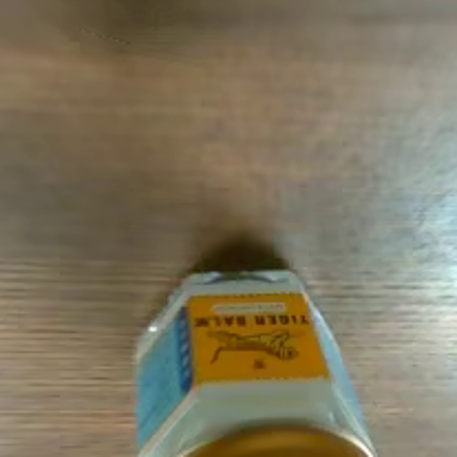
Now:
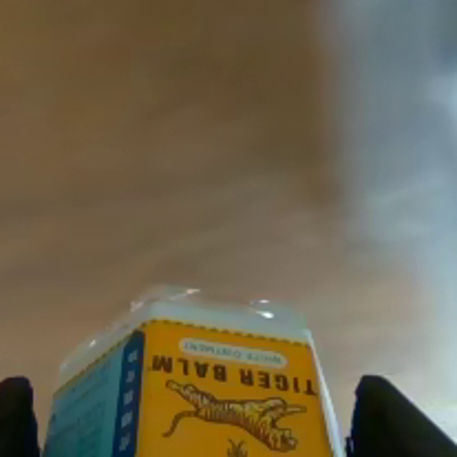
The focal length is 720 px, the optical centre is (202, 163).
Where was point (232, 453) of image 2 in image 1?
moved
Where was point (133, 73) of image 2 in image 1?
out of view
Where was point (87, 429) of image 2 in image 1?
on the gripper
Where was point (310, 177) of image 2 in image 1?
out of view
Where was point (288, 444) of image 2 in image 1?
on the gripper
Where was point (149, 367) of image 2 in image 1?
on the gripper
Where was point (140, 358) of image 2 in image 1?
on the gripper
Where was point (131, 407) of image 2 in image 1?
on the gripper
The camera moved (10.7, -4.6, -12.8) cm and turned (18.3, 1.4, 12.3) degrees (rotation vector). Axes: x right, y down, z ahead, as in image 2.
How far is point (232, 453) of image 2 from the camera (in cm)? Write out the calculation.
Same point in image 1: it moved, so can't triangulate
Depth ≈ 7.8 cm
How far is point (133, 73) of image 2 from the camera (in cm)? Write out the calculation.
Same point in image 1: out of view, so can't triangulate
Depth ≈ 24.9 cm
